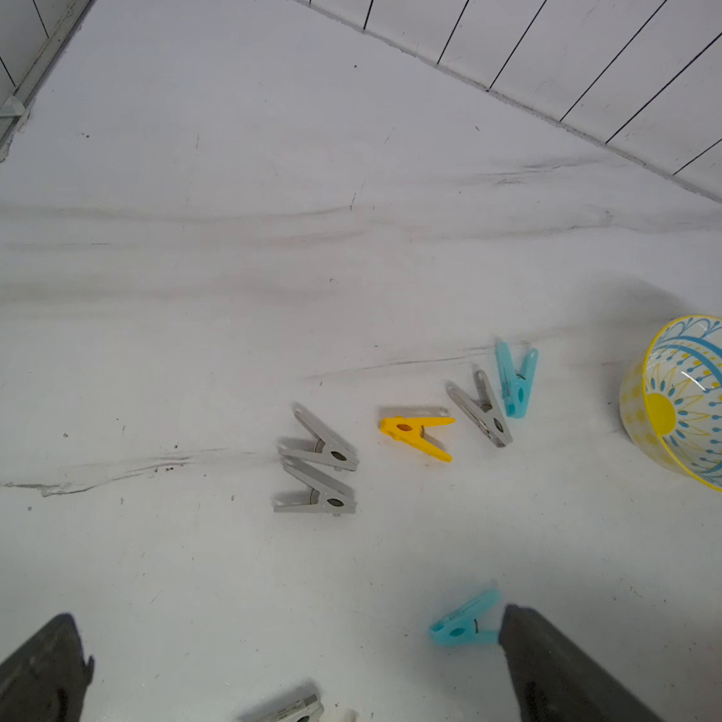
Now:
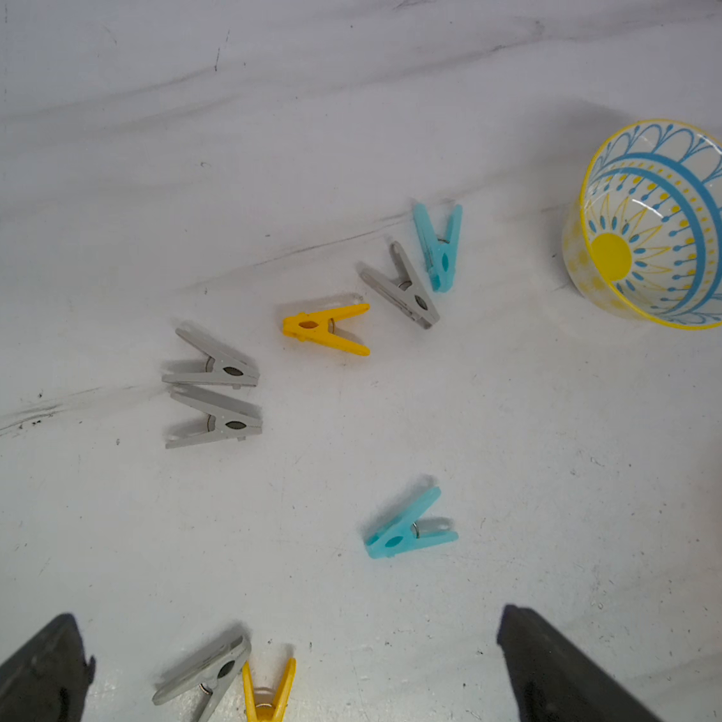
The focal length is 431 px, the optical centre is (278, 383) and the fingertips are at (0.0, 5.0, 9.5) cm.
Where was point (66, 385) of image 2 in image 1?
[197, 441]
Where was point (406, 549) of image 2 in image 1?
[466, 642]
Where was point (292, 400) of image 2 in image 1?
[380, 489]
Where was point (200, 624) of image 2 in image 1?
[279, 676]
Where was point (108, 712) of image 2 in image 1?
out of view
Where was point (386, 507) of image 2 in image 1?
[450, 598]
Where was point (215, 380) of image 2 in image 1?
[321, 460]
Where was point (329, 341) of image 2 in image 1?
[418, 444]
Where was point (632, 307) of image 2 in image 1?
[677, 462]
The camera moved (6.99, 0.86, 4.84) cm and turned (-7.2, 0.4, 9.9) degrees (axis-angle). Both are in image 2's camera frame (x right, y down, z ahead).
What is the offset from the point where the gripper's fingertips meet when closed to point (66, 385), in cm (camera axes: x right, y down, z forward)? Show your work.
Match in image 1: (197, 441)
Lens distortion: small
With the camera's turn undone = (197, 441) rotated by (7.2, -0.4, -9.9) degrees = (201, 400)
Shift in x = 201 − 66 = 135 px
Pixels from centre = 201 − 278 = -77 px
Depth = (focal length × move right − pixels from centre × move ahead) / shift = (431 × 6.99 − (-77) × 4.84) / 135 = (3012.69 − (-372.68)) / 135 = 3385.37 / 135 = 25.1 cm
Right of the camera = (x − centre x) × depth / focal length = (66 − 278) × 25.1 / 431 = -12.3 cm
Down from the camera = (y − centre y) × depth / focal length = (385 − 383) × 25.1 / 431 = 0.1 cm
From the fingertips = (right, down, depth) − fingertips = (-12.3, 0.1, 25.1) − (0.0, 5.0, 9.5) = (-12.3, -4.9, 15.6) cm
If I closed now, would that point be between the fingertips? no
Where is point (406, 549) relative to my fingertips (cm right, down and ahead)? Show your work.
Match in image 1: (466, 642)
Lens distortion: small
With the camera's turn undone = (466, 642) rotated by (7.2, -0.4, -9.9) degrees = (486, 540)
Shift in x = 486 − 406 = 80 px
Pixels from centre = 486 − 278 = 208 px
Depth = (focal length × move right − pixels from centre × move ahead) / shift = (431 × 6.99 − 208 × 4.84) / 80 = (3012.69 − 1006.72) / 80 = 2005.97 / 80 = 25.1 cm
Right of the camera ≈ 7.4 cm
Down from the camera ≈ 9.0 cm
From the fingertips = (right, down, depth) − fingertips = (7.4, 9.0, 25.1) − (0.0, 5.0, 9.5) = (7.4, 4.0, 15.6) cm
If I closed now, would that point be between the fingertips? no
